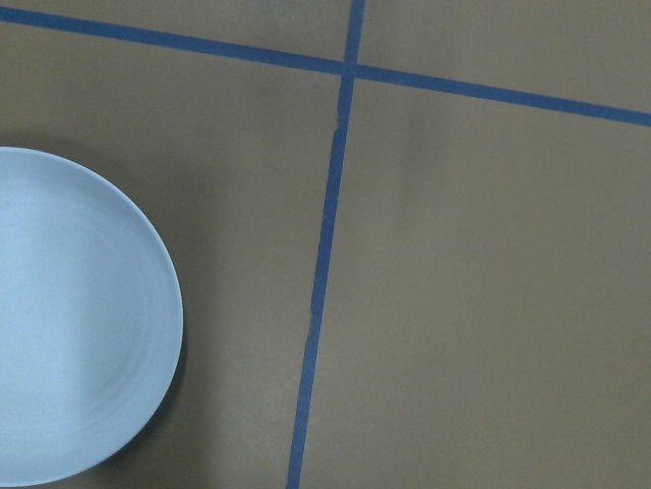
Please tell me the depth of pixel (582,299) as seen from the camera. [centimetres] approximately 37.9 cm
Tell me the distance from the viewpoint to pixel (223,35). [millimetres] approximately 341 mm
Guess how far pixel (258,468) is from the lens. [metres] approximately 0.363 m
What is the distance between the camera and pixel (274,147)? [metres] approximately 0.349 m
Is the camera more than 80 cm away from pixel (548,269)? no
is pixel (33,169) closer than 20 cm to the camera no
